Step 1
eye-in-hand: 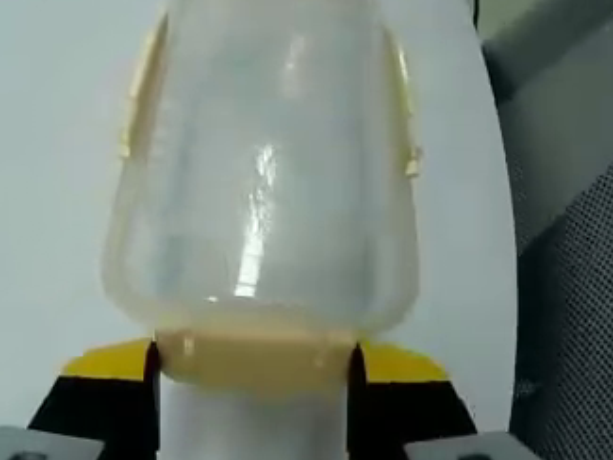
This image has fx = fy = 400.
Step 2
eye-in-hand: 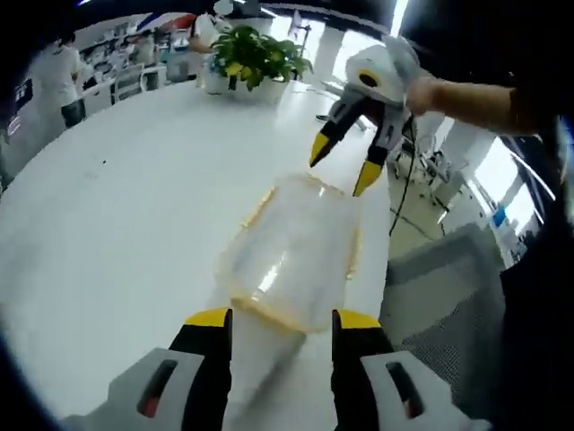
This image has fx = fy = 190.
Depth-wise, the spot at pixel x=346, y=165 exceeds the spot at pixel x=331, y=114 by 25 cm.
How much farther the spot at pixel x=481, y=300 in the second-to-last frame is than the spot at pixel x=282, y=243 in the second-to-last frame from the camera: 4 cm.
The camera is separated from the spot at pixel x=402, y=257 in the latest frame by 28 cm.
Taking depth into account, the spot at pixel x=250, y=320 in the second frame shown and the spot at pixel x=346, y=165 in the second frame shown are 43 cm apart.
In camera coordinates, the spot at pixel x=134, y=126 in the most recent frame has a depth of 37 cm.
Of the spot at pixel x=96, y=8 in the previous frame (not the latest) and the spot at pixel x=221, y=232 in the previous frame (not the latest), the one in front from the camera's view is the spot at pixel x=221, y=232 in the previous frame (not the latest).
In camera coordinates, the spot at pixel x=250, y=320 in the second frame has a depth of 18 cm.
